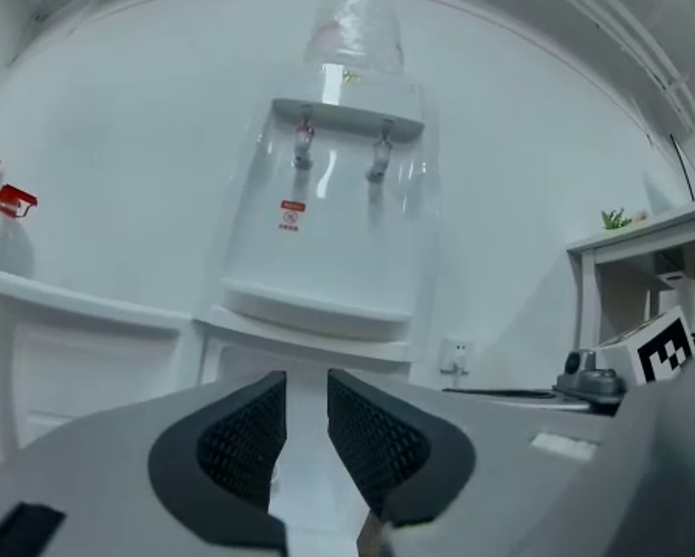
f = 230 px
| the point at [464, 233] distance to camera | 0.636 m |
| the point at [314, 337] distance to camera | 0.268 m |
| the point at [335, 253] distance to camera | 0.317 m |
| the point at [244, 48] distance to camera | 0.569 m |
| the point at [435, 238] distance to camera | 0.307 m |
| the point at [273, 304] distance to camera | 0.243 m |
